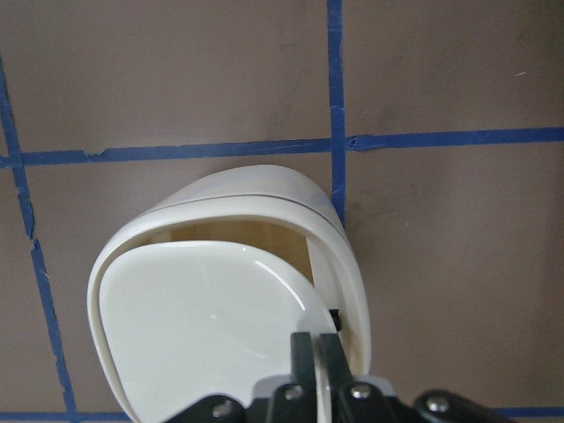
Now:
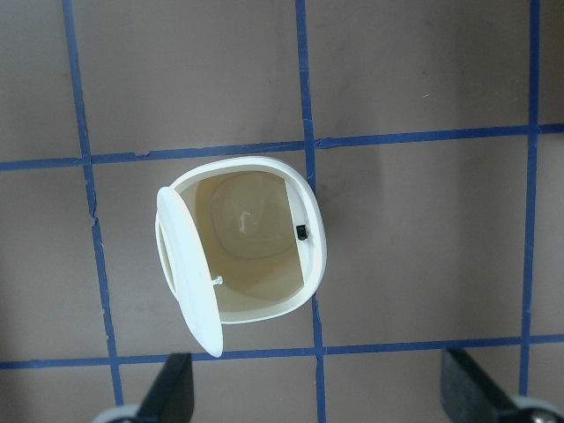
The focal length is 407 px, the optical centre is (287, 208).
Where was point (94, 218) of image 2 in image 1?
[33, 241]
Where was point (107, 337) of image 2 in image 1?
[63, 388]
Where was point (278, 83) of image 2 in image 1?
[294, 50]
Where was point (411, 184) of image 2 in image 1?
[483, 205]
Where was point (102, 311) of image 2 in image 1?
[54, 358]
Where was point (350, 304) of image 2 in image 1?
[384, 359]
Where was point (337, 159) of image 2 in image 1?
[377, 166]
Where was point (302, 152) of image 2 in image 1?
[328, 154]
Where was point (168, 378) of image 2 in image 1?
on the gripper
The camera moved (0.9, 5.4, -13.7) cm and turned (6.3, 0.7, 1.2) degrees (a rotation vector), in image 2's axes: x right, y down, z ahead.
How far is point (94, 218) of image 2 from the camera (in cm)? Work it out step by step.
In image 1: (33, 241)
Lens distortion: small
Corrected for the turn = (33, 241) rotated by (-6.3, -0.7, -1.2) degrees = (23, 293)
Parallax in y = 293 − 218 = 75 px
Pixels from centre = 293 − 208 = 85 px
Depth = (focal length × move down − pixels from centre × move ahead) / parallax = (407 × 5.4 − 85 × (-13.7)) / 75 = (2197.8 − (-1164.5)) / 75 = 3362.3 / 75 = 44.8 cm
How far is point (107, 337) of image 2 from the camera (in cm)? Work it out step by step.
In image 1: (63, 388)
Lens distortion: small
Corrected for the turn = (63, 388) rotated by (-6.3, -0.7, -1.2) degrees = (48, 451)
Parallax in y = 451 − 337 = 114 px
Pixels from centre = 451 − 208 = 243 px
Depth = (focal length × move down − pixels from centre × move ahead) / parallax = (407 × 5.4 − 243 × (-13.7)) / 114 = (2197.8 − (-3329.1)) / 114 = 5526.9 / 114 = 48.5 cm
